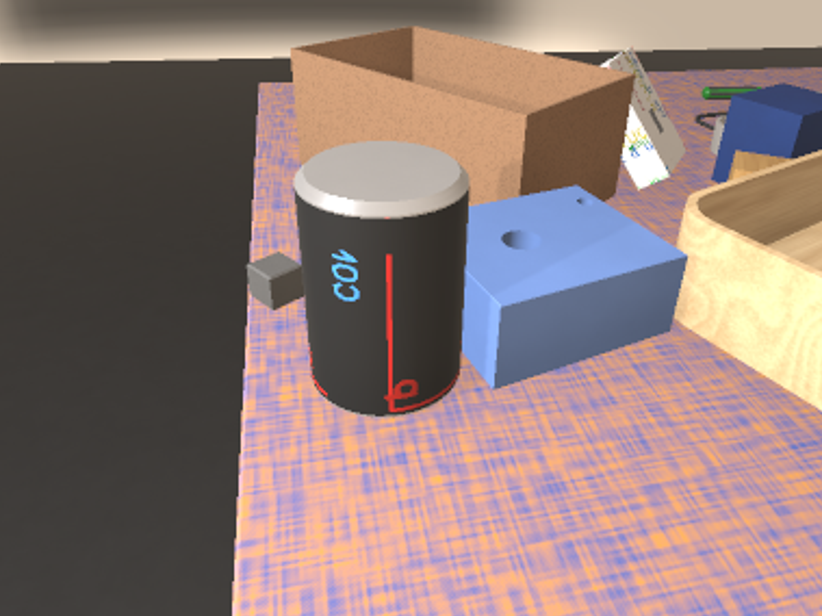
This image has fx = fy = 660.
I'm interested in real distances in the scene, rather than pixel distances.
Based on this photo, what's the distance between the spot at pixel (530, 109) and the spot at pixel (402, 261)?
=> 327 mm
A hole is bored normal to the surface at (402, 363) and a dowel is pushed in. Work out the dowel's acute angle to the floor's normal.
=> 90 degrees
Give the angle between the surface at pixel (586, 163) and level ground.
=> 90 degrees
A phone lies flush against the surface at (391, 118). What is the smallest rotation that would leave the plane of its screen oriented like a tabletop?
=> 90 degrees
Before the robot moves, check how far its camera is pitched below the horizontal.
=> 35 degrees
